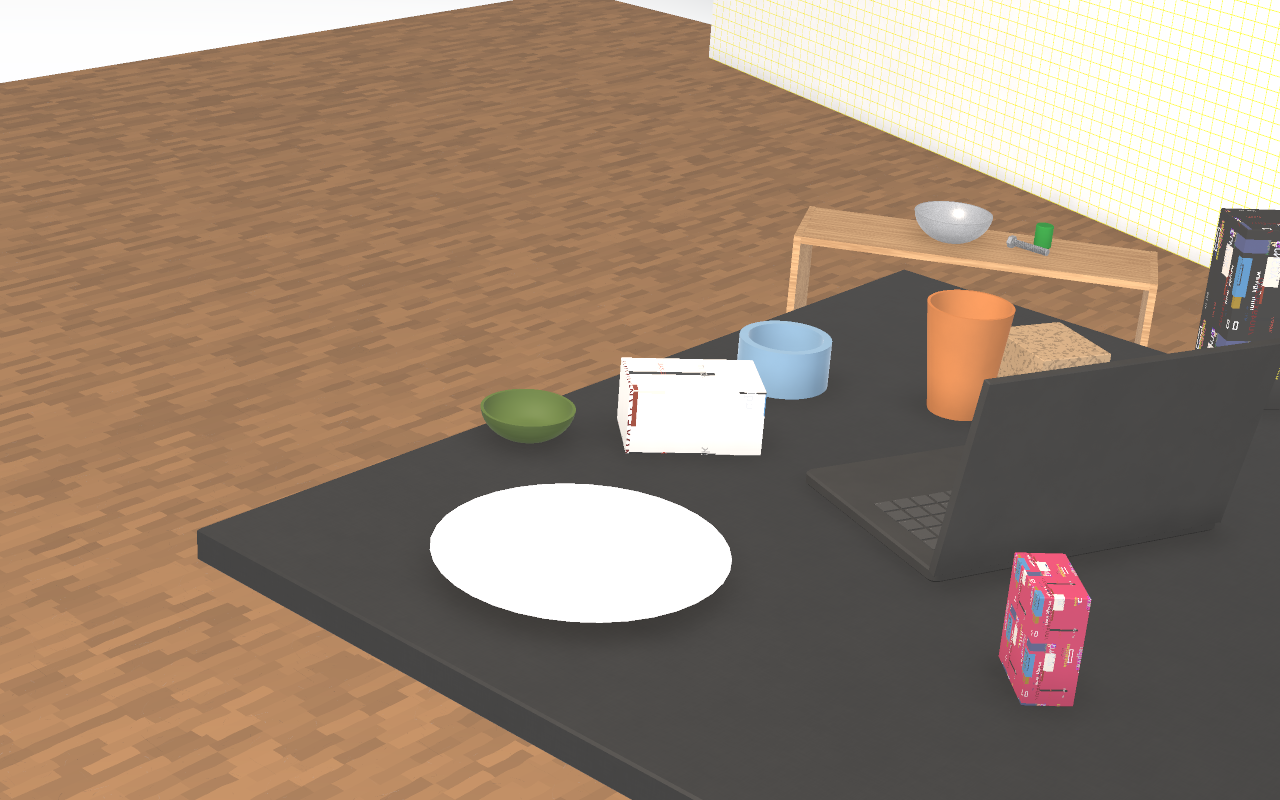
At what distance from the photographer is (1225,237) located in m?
2.052

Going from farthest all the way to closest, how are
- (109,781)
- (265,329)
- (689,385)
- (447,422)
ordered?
1. (265,329)
2. (447,422)
3. (109,781)
4. (689,385)

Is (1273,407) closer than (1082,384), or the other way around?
(1082,384)

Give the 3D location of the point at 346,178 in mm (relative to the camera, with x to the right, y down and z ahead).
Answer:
(-805, -608, 5598)

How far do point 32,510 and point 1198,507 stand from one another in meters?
2.438

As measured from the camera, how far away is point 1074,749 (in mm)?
1459

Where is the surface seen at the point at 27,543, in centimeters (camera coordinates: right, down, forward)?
(-105.8, 24.8, 352.6)

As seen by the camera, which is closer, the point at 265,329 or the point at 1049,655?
the point at 1049,655

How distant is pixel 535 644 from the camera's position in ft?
5.068

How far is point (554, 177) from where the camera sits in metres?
5.739

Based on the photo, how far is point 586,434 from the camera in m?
1.912

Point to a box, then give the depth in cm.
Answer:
(1044,629), 148.5 cm

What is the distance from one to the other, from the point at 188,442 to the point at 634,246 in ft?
5.283

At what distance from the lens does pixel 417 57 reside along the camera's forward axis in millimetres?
6919

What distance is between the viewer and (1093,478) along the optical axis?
1.694 m

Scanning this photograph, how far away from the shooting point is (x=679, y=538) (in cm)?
170.1

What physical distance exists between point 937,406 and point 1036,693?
543mm

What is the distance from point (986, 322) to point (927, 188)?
4.005 metres
